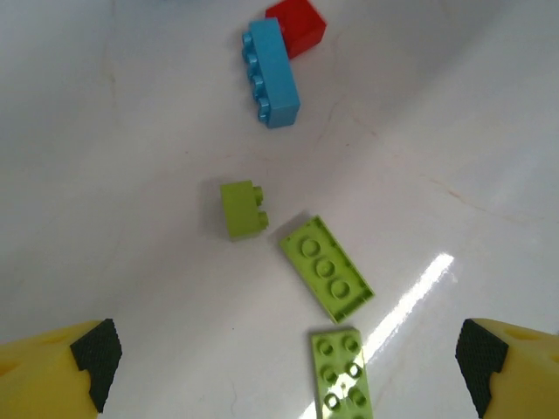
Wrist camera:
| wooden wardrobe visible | No |
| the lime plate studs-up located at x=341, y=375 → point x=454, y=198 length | 0.148 meters |
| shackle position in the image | No shackle visible |
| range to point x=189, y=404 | 0.206 meters |
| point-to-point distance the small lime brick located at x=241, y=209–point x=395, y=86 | 0.157 meters |
